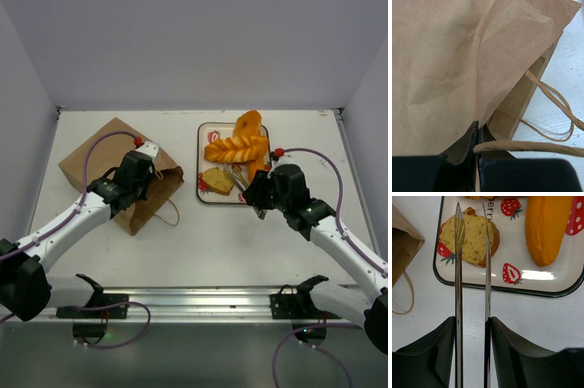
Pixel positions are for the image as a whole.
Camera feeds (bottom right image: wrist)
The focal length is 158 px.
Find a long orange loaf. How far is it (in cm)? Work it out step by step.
Position in the image: (546, 228)
Edge pixels: (525, 228), (564, 232)
Size in pixels = √((564 − 525)² + (232 − 228)²) = 39 px
True size ≈ 5.5 cm
Distance = focal length × true size ÷ size in pixels = 158 × 5.5 ÷ 39 = 22.3 cm
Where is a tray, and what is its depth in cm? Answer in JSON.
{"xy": [514, 292], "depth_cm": 26.2}
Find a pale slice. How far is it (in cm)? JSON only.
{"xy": [473, 243], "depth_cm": 27.8}
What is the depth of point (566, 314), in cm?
24.0
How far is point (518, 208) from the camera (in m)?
0.273
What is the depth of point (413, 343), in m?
0.084
